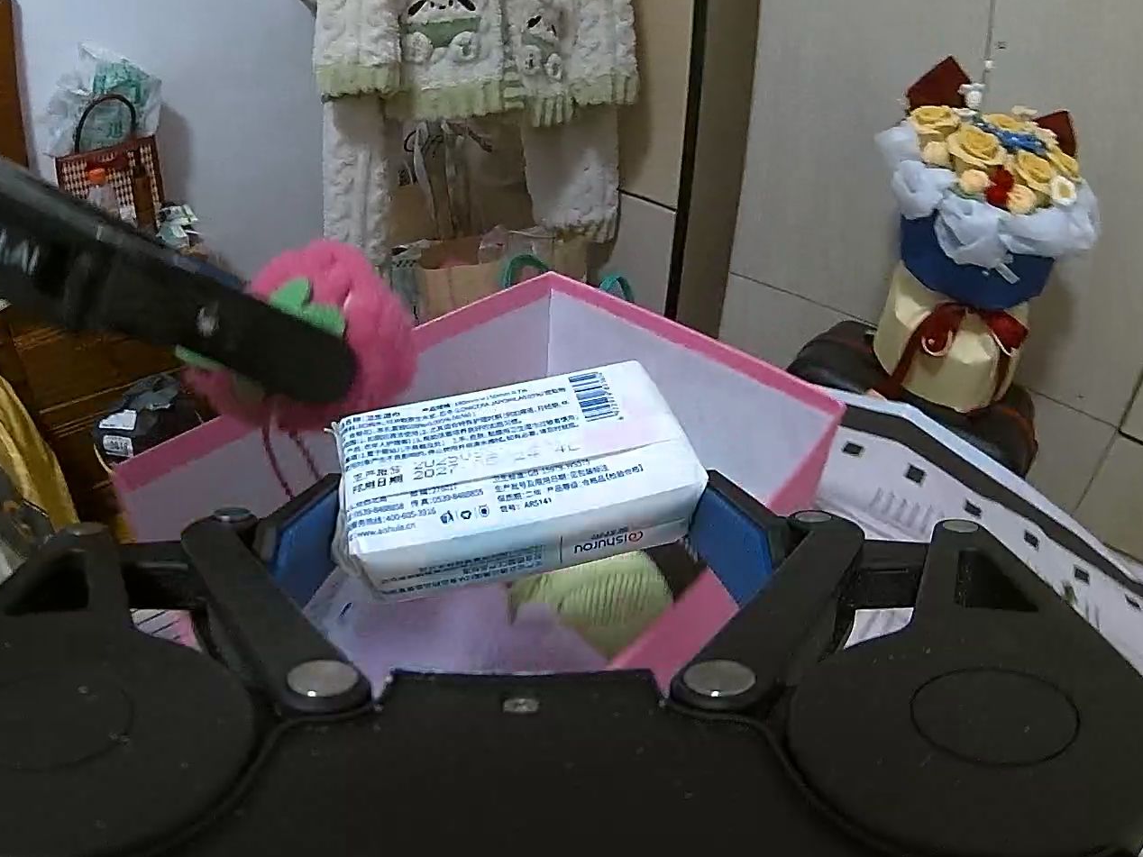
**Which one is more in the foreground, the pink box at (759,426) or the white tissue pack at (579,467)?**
The white tissue pack

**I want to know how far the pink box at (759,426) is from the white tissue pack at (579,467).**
9.5 in

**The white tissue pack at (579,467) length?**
2.7 in

